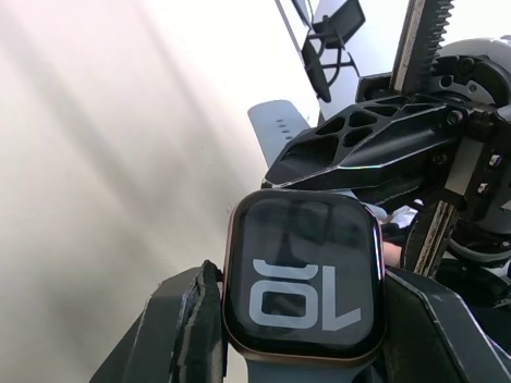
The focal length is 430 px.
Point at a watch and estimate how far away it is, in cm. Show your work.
Position in the image: (302, 303)
Edge pixels: (238, 350), (377, 350)
Size in pixels = 377 - 238 = 139 px
True size ≈ 2.8 cm
Distance from the camera = focal length * true size / size in pixels = 430 * 2.8 / 139 = 8.7 cm
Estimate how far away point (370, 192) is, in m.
0.115
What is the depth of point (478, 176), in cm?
13.0
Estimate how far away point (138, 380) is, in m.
0.060
